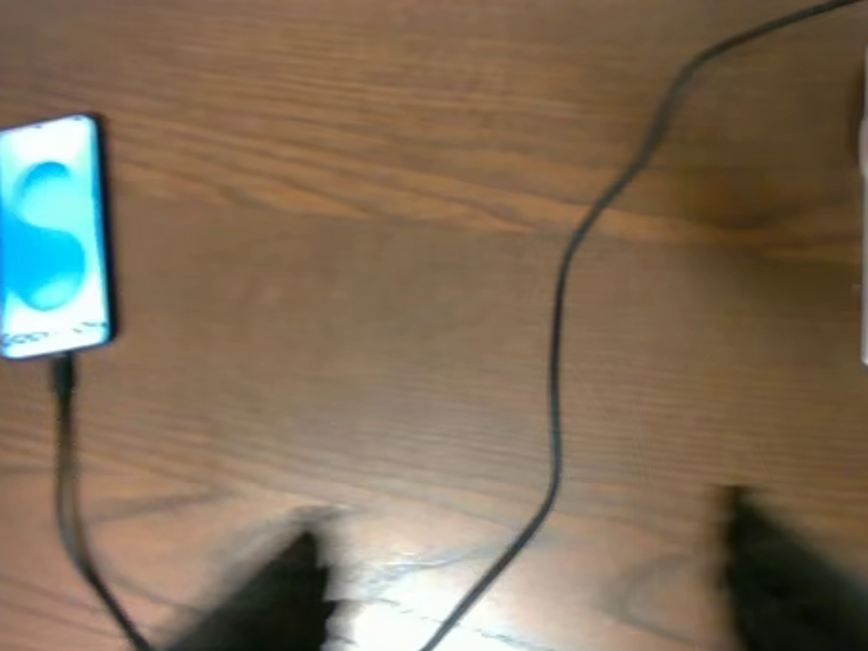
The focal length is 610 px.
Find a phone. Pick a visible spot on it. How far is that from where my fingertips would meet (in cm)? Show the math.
Where the fingertips would meet: at (504, 561), depth ≈ 9.5 cm
Phone: at (48, 168), depth ≈ 39.9 cm
Forward = object depth - fingertip depth = 39.9 - 9.5 = 30.4 cm
Right of the fingertips ≈ -30.1 cm
Down from the fingertips ≈ -14.5 cm
Distance = √(forward² + right² + down²) = √(30.4² + (-30.1)² + (-14.5)²) = 45.2 cm
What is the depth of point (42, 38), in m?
0.423
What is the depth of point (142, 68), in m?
0.414
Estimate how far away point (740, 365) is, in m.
0.360
